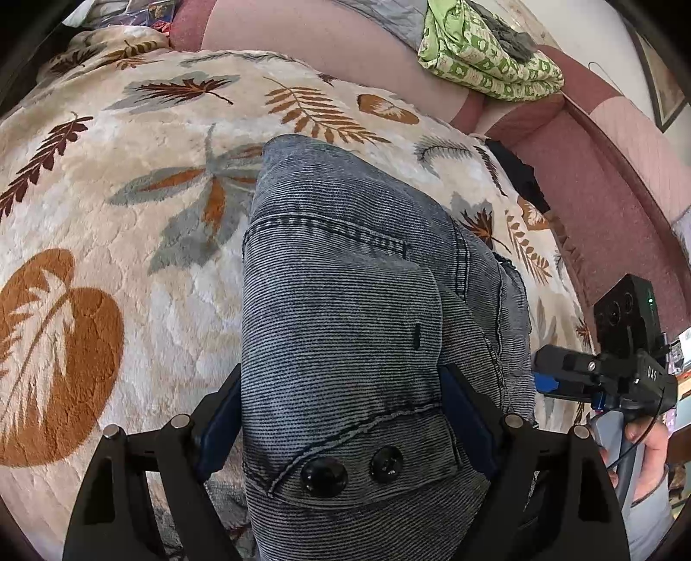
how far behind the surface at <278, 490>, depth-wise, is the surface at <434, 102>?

About 42.6 cm.

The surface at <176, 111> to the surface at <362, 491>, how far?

About 30.7 cm.

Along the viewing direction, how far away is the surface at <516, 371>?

About 14.4 cm.

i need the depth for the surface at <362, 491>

About 7.0 cm.

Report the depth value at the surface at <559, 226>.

About 51.8 cm.

